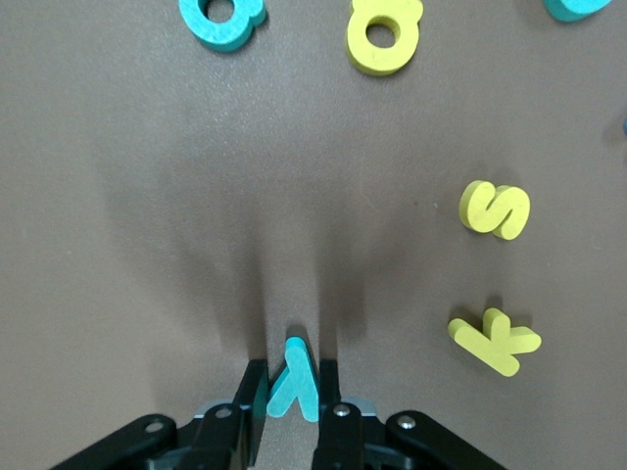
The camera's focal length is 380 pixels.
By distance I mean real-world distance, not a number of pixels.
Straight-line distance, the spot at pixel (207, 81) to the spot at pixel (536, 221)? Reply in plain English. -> Roughly 13.6 centimetres in a straight line.
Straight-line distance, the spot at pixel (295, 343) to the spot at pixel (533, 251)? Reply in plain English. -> Roughly 10.2 centimetres in a straight line.
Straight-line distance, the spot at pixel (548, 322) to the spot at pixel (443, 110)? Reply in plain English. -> Roughly 9.9 centimetres in a straight line.
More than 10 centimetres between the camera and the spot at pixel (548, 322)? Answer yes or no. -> Yes
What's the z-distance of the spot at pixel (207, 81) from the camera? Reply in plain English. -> About 13.3 centimetres.
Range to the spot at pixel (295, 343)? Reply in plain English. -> Its depth is about 14.9 centimetres.
